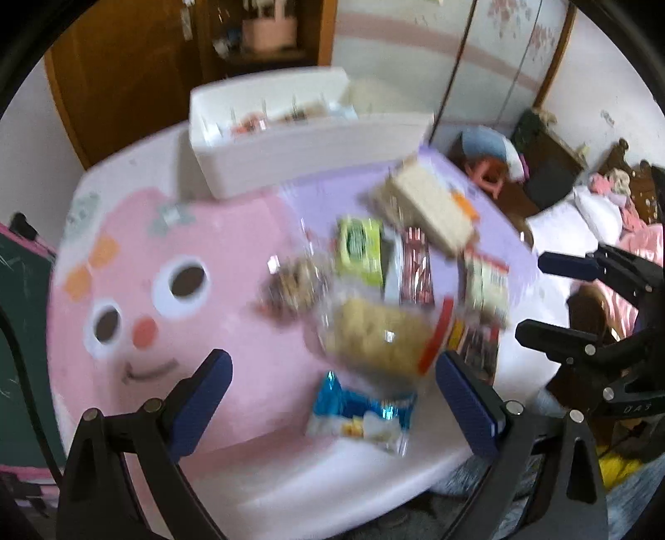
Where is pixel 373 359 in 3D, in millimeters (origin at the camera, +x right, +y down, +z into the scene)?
(31, 57, 181)

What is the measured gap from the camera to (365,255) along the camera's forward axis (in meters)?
0.238

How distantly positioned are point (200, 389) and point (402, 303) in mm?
196

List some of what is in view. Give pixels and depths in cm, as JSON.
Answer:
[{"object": "table", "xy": [249, 470], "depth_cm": 15.4}, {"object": "blue packet", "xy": [358, 416], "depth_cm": 16.6}]

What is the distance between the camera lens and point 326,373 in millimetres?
200

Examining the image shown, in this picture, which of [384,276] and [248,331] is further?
[384,276]

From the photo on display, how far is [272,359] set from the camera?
0.202 meters

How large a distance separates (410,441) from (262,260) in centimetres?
21.6

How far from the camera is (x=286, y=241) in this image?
0.852ft

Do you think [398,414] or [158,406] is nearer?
[158,406]

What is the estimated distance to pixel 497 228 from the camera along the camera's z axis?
1.005ft

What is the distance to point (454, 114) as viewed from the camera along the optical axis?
118.4 centimetres

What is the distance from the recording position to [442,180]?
1.022ft

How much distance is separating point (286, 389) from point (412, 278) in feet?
0.499

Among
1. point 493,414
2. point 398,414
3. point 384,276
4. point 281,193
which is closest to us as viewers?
point 493,414

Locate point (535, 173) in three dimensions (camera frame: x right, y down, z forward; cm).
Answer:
(164.7, -87.5, 143.0)

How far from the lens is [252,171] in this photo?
0.834 feet
